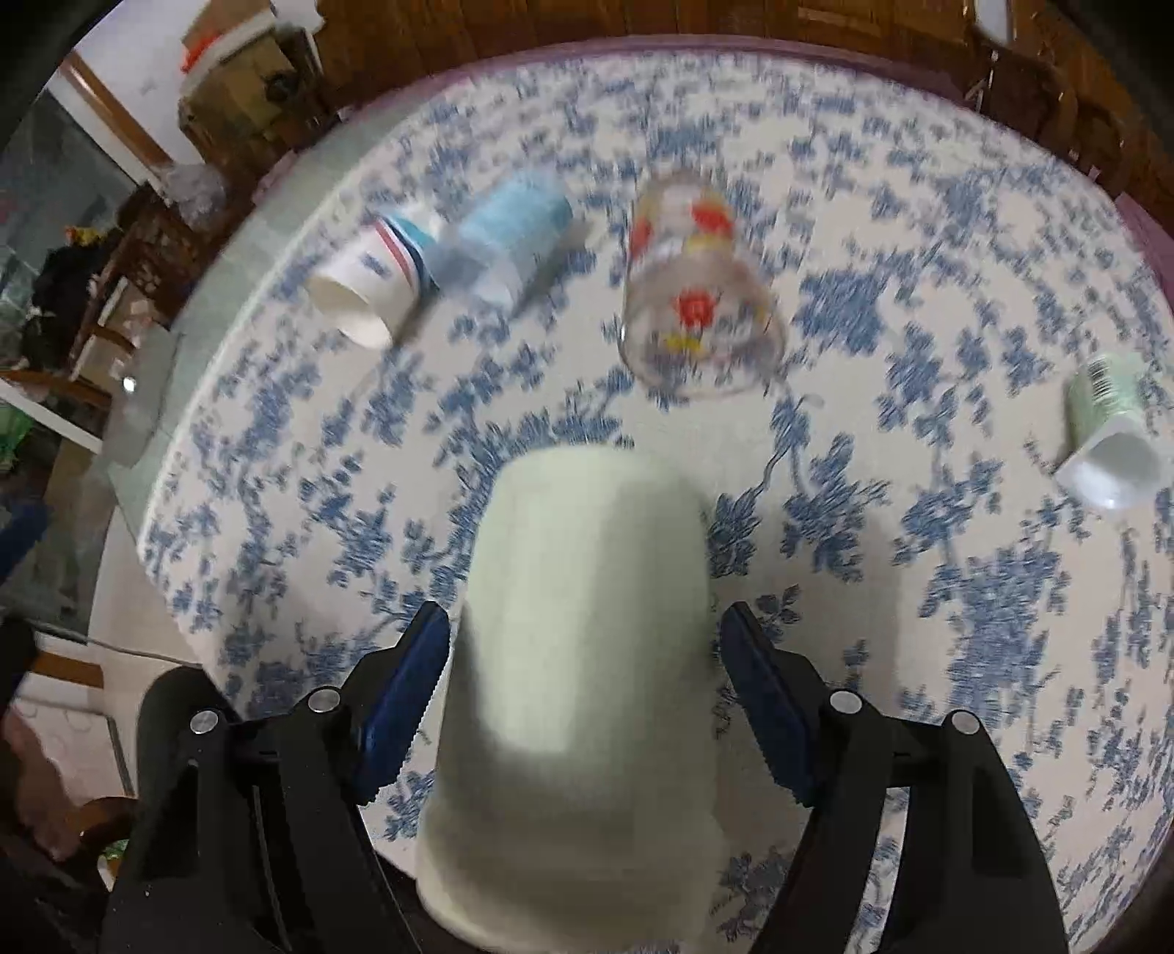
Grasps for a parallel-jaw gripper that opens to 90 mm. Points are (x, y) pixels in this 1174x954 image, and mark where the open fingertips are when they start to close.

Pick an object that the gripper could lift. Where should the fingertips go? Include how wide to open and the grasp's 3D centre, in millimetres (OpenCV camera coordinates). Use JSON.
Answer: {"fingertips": [[609, 267], [768, 259]], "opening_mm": 74, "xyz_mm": [48, -106, 183]}

